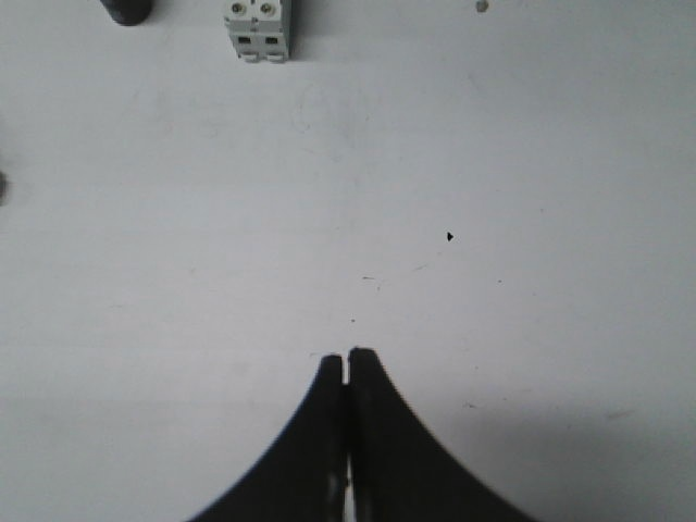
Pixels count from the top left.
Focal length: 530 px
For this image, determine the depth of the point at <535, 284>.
32.9cm.
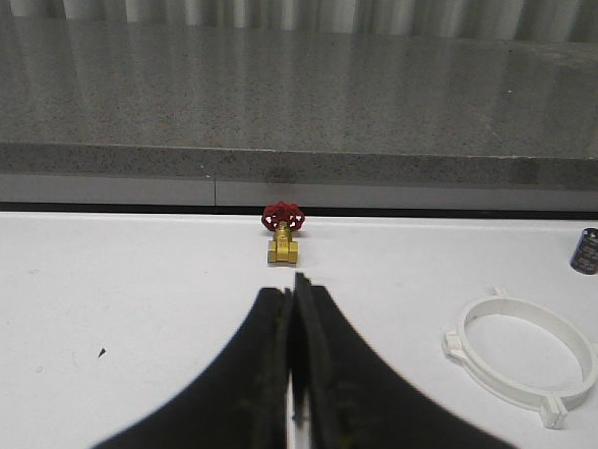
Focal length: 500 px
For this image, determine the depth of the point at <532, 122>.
70.7cm.
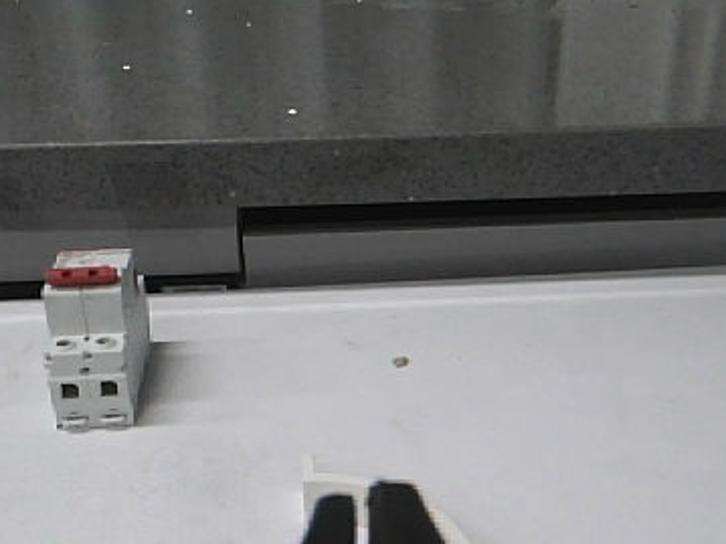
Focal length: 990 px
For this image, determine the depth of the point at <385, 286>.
59.9cm.
